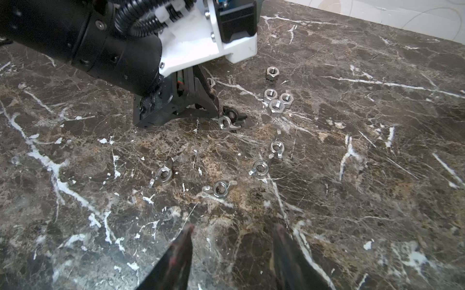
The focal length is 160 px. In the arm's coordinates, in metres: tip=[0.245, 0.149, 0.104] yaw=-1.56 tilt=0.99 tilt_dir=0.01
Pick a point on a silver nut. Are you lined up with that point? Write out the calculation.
Silver nut: pixel (272, 70)
Where the gripper would land, going straight down: (232, 240)
Offset right in the picture ≈ 0.069 m
Offset up in the picture ≈ 0.246 m
Picture right, in the arm's axes = (cos(yaw), sin(yaw)) = (cos(-1.56), sin(-1.56)) = (0.011, -1.000)
Picture up, in the arm's axes = (-sin(yaw), cos(yaw)) = (1.000, 0.011)
Move = offset right · picture right + offset up · picture up = 0.069 · (0.011, -1.000) + 0.246 · (1.000, 0.011) = (0.247, -0.066) m
Goal = tip + move = (0.245, 0.149) + (0.247, -0.066) = (0.492, 0.083) m
Length of the move = √(0.247² + (-0.066)²) = 0.256 m
Lined up (within 0.02 m)? 0.256 ≥ 0.02, so no
